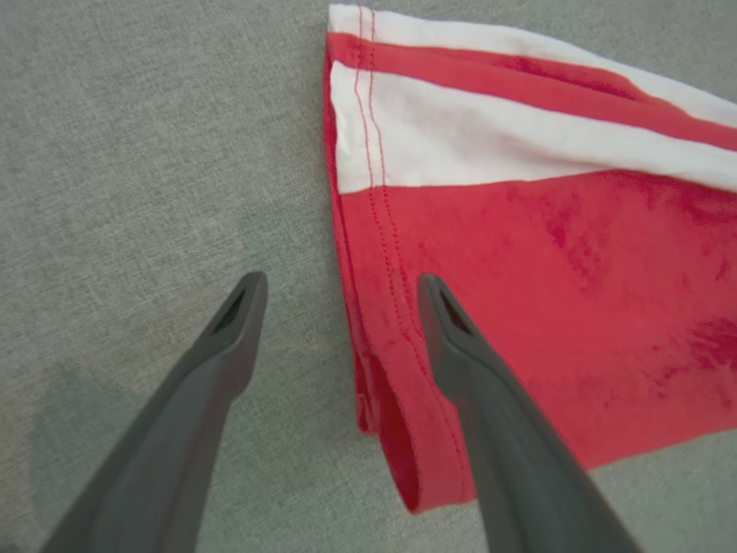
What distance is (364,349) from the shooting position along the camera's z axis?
0.137 metres

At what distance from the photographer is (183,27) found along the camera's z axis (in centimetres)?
13.2

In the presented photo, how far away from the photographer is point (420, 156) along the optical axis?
150 mm

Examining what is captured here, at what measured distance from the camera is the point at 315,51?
5.77 inches

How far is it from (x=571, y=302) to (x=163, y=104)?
0.186 m

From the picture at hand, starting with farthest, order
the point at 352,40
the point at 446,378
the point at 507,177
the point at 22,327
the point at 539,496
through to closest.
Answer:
the point at 507,177
the point at 352,40
the point at 22,327
the point at 446,378
the point at 539,496

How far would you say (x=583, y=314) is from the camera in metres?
0.177

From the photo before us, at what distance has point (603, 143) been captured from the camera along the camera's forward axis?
16.7 cm

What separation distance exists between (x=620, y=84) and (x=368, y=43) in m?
0.118

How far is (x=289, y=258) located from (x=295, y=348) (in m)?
0.033

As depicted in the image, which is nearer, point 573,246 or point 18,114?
point 18,114

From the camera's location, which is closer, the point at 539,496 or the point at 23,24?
the point at 539,496

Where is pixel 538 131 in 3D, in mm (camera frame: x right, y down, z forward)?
(69, -59, 157)

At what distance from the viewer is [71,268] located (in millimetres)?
115

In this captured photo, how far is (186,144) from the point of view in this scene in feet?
0.421

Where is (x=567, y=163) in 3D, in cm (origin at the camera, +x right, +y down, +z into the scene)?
(8.7, -4.9, 17.0)

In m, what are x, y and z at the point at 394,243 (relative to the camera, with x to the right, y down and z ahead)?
(0.010, -0.013, 0.147)

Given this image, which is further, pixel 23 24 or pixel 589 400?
pixel 589 400

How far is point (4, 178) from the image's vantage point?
110 mm

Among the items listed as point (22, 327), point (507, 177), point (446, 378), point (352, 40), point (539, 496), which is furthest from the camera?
point (507, 177)

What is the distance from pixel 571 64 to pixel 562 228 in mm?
72

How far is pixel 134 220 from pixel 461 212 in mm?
125

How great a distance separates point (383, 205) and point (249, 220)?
0.168 feet
